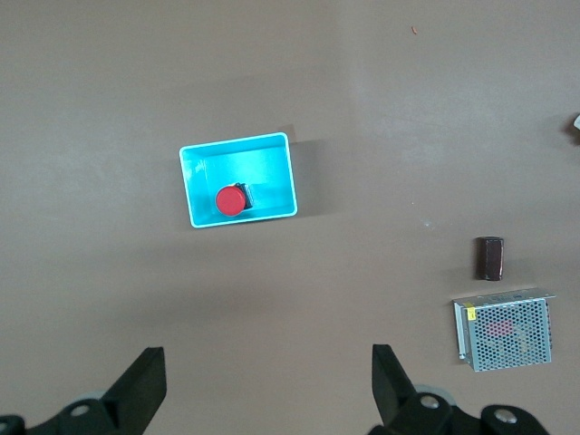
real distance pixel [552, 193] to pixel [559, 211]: 1 inch
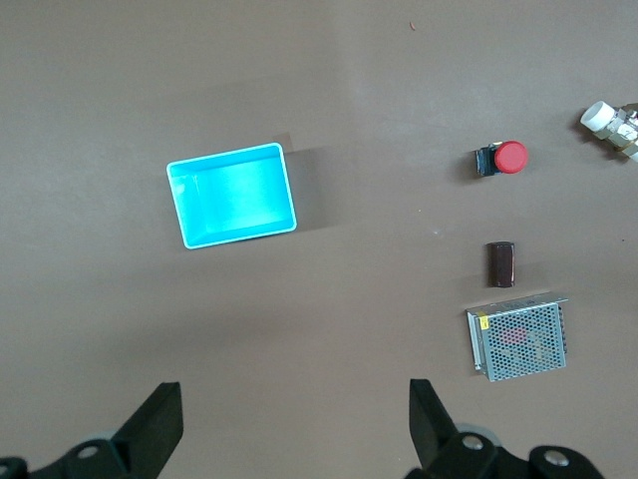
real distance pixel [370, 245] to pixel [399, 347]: 6 inches
